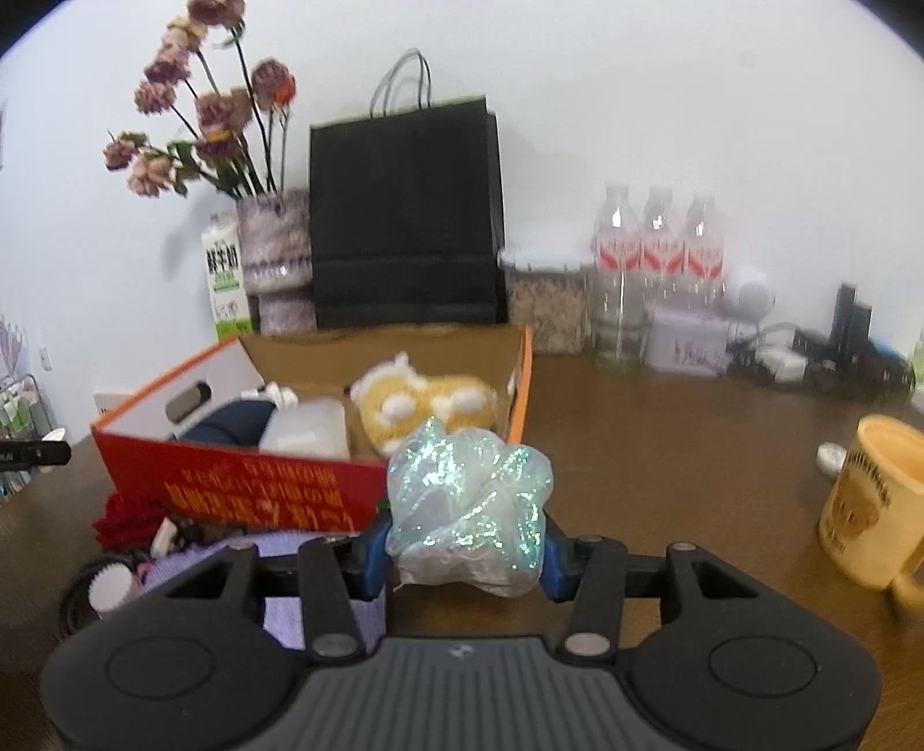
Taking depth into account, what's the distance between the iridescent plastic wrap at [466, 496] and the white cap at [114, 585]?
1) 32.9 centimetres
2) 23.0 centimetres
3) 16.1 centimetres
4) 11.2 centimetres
2) 23.0 centimetres
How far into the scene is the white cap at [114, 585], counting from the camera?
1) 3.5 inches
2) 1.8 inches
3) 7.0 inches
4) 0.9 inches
3) 7.0 inches
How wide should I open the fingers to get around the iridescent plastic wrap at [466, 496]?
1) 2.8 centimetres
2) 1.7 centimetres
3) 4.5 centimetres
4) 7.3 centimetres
3) 4.5 centimetres
